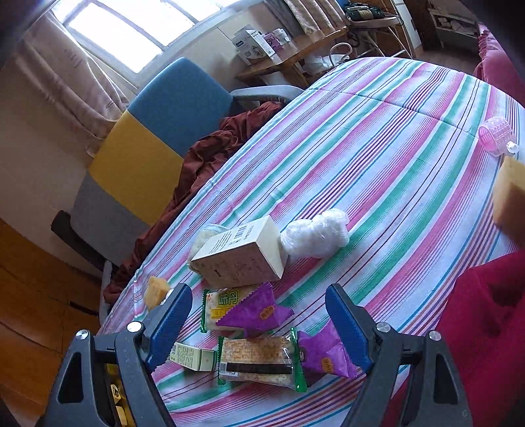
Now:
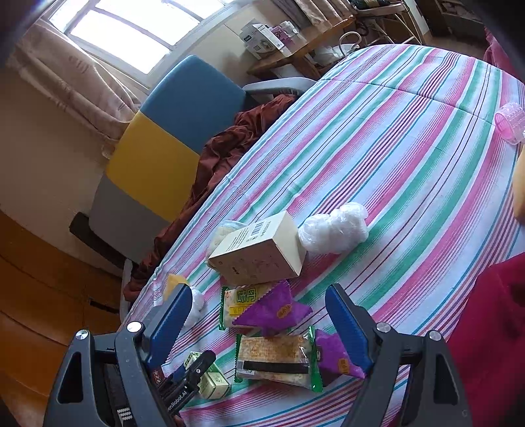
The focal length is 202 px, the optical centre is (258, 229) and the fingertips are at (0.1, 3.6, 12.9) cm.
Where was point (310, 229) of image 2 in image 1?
[293, 233]
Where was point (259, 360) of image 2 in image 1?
[242, 362]
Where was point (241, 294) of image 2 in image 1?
[223, 296]
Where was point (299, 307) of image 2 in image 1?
[281, 310]
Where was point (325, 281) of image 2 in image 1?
[306, 285]
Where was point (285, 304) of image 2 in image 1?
[268, 305]
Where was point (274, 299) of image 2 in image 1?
[257, 300]
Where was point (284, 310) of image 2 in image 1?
[267, 311]
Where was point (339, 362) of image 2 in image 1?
[322, 361]
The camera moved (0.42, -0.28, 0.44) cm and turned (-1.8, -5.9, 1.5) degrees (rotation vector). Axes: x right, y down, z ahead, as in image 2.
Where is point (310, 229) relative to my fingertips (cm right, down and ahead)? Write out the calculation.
Match in image 1: (293, 233)
Lens distortion: small
With the camera's turn undone = (293, 233) rotated by (1.8, 5.9, -1.5) degrees = (315, 225)
Disparity in x = 315 - 310 = 5 px, too small to triangulate
Estimated depth ~ 19.1 cm
Right of the camera ~ 5.1 cm
Down from the camera ~ 0.0 cm
From the fingertips = (right, down, depth) - fingertips = (5.1, 0.0, 19.1) - (0.1, 3.6, 12.9) = (5.0, -3.6, 6.2) cm
If I closed now, would that point be between the fingertips? no
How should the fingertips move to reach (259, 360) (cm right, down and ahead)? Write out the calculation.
Match in image 1: (242, 362)
Lens distortion: too large to triangulate
Estimated depth ~ 17.2 cm
Right of the camera ~ 0.1 cm
Down from the camera ~ 13.2 cm
From the fingertips = (right, down, depth) - fingertips = (0.1, 13.2, 17.2) - (0.1, 3.6, 12.9) = (0.0, 9.6, 4.3) cm
If I closed now, would that point be between the fingertips? no
